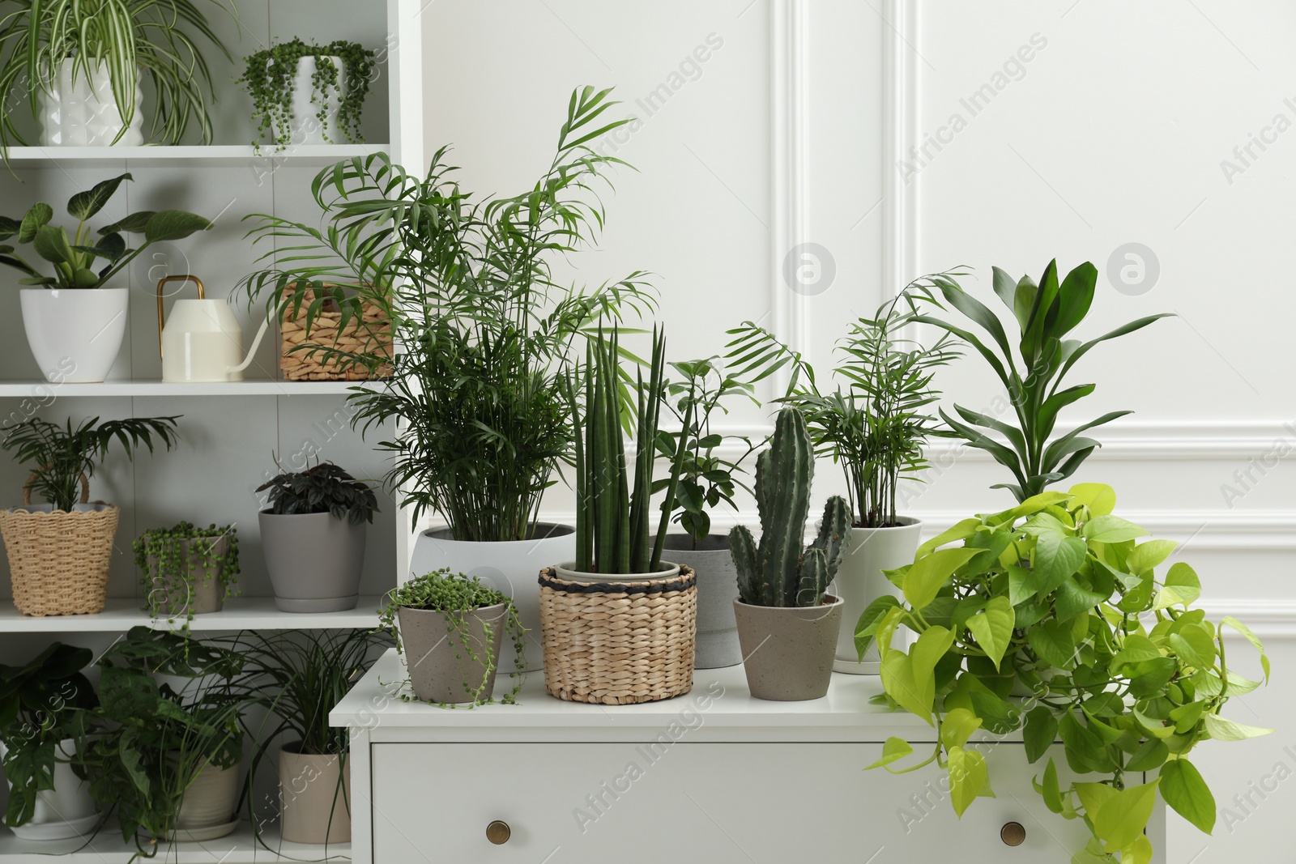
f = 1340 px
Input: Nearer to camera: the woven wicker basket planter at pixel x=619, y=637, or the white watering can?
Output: The woven wicker basket planter
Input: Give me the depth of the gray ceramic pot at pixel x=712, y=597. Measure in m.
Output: 1.74 m
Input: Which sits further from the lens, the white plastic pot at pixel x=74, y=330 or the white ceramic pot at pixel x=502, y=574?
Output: The white plastic pot
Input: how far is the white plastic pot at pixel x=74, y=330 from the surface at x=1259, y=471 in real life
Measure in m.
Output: 1.88 m
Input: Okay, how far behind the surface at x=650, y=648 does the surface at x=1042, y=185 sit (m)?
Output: 0.61 m
